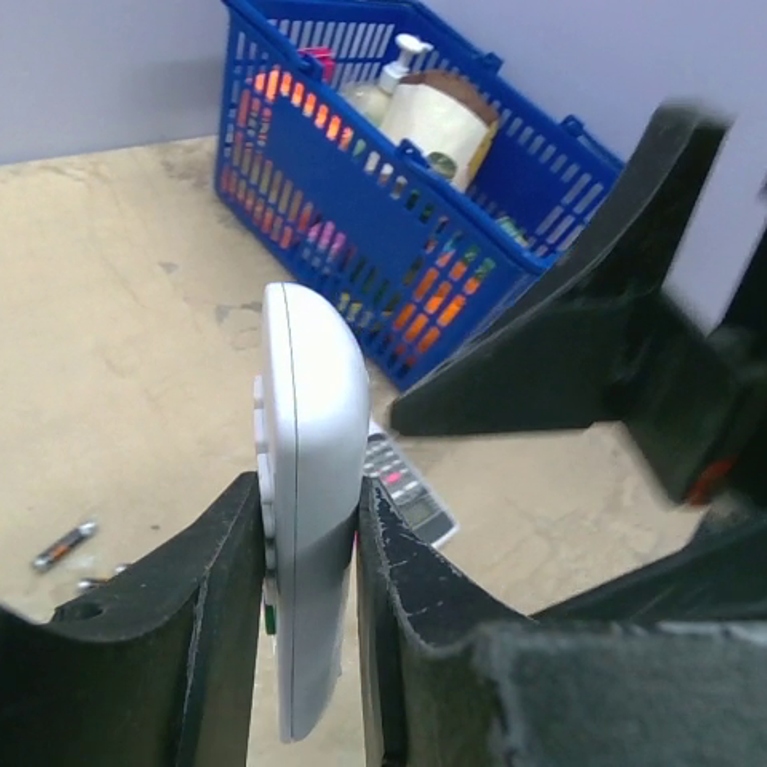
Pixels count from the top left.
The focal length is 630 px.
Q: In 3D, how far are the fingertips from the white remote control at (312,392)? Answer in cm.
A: 5.0 cm
